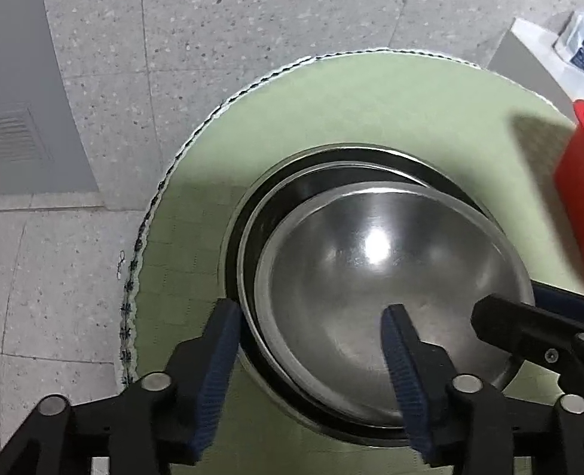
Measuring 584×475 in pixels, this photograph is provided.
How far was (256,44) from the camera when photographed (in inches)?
35.01

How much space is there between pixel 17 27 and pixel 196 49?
52.6 centimetres

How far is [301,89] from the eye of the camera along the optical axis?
0.332 metres

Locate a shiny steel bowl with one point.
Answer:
(385, 272)

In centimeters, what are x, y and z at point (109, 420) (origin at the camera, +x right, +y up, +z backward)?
(-4.2, -4.2, -7.2)

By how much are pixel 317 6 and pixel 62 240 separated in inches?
46.77

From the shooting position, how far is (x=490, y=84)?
1.340ft

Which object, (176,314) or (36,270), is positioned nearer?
(176,314)

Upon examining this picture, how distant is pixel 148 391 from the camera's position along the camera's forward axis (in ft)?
0.250

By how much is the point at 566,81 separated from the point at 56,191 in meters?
1.792

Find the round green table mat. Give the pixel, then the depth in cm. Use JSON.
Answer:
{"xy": [367, 104], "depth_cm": 33.3}

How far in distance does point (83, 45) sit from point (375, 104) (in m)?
0.853

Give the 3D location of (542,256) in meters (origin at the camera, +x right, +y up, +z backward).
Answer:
(0.217, -0.020, -0.276)

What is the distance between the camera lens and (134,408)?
71 millimetres

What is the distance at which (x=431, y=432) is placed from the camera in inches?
2.75

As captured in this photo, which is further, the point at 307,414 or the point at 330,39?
the point at 330,39

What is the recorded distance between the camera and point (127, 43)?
2.657 feet

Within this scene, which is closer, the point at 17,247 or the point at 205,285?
the point at 205,285

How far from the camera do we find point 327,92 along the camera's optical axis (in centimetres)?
33.4
